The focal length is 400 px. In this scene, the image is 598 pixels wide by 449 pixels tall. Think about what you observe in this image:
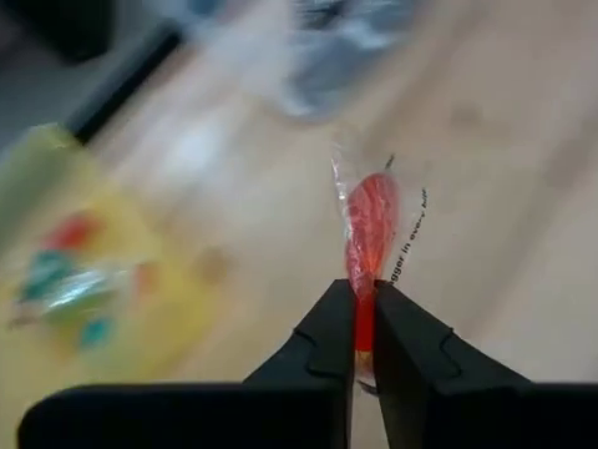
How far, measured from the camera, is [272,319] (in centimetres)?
24.2

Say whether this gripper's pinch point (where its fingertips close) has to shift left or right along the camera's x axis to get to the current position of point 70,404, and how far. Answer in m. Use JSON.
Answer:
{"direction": "left", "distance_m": 0.037}

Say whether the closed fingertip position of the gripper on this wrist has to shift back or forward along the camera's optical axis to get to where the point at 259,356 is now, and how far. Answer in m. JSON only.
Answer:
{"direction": "forward", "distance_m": 0.127}

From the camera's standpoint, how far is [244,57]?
0.353 metres

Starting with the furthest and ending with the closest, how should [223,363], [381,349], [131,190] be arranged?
[131,190]
[223,363]
[381,349]

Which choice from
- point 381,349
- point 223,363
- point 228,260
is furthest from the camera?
point 228,260

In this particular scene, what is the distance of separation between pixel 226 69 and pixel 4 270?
240 millimetres

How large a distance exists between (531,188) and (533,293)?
0.060 meters

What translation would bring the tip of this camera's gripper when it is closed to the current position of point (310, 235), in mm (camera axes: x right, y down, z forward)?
(-9, -13, 148)

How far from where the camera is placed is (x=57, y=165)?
32.3cm

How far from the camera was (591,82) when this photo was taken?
0.231 m

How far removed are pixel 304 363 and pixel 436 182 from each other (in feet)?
0.659

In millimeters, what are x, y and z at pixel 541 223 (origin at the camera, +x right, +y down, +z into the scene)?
(130, 0, 208)

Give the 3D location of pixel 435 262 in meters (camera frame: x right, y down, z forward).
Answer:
(0.076, 0.021, 0.220)

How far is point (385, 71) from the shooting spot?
29.1 cm

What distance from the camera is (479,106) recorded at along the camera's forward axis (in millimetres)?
252

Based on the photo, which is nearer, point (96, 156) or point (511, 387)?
point (511, 387)

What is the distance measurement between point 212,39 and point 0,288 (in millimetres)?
273

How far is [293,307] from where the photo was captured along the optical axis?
0.240 meters

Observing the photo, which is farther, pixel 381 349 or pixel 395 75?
pixel 395 75

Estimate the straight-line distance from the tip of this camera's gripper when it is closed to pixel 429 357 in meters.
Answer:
0.044

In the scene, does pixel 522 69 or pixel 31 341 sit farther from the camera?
pixel 31 341

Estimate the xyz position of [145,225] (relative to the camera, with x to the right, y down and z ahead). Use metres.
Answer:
(-0.115, 0.000, 0.309)

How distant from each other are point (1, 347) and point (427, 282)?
0.934ft

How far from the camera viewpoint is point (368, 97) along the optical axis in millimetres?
286

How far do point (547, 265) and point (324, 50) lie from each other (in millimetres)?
200

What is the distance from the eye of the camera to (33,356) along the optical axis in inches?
11.27
